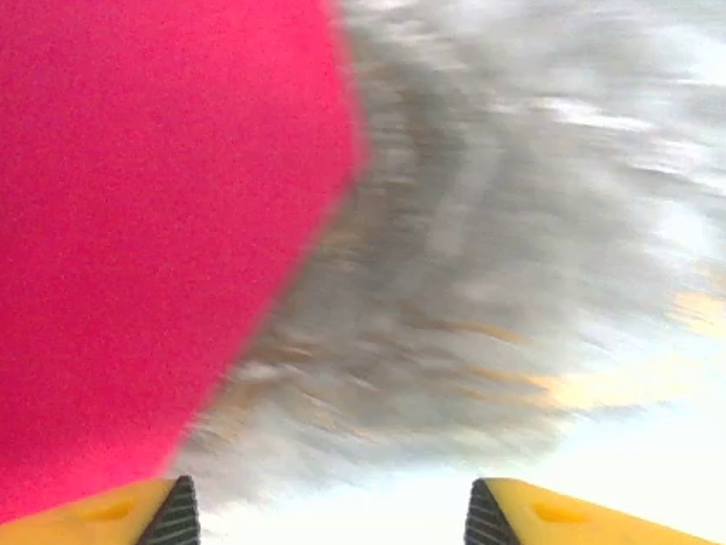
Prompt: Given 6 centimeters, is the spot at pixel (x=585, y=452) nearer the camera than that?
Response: no

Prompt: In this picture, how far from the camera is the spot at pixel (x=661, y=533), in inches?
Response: 2.9 inches

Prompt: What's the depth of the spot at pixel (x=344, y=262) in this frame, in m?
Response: 0.112 meters

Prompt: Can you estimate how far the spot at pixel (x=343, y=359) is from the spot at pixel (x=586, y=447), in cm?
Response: 4.4 centimeters

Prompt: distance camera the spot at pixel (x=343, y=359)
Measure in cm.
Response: 11.6 centimeters

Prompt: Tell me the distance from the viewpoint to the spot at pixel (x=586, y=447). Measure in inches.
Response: 4.6 inches

